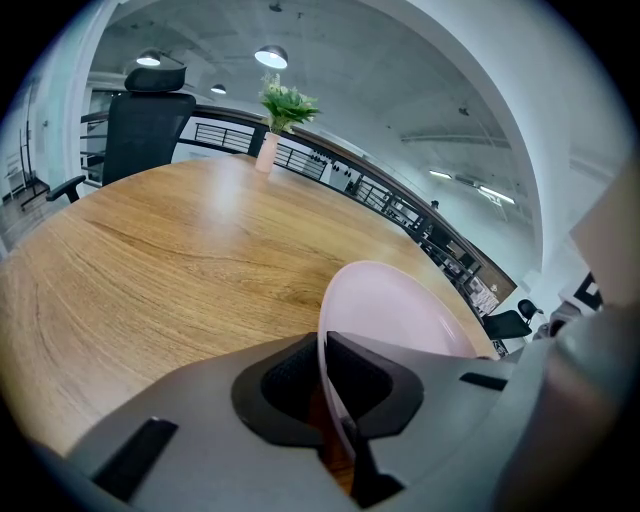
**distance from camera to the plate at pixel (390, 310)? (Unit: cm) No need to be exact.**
Maybe 18 cm.

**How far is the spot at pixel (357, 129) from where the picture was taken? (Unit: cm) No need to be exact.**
Approximately 408 cm.

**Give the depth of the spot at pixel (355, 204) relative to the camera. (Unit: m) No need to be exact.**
Roughly 0.70 m from the viewpoint.

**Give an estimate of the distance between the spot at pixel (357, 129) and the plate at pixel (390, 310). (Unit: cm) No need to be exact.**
It comes to 599 cm.

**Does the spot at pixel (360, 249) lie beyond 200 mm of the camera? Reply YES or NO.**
YES

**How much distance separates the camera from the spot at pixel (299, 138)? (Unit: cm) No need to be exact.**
Somewhere near 68 cm.

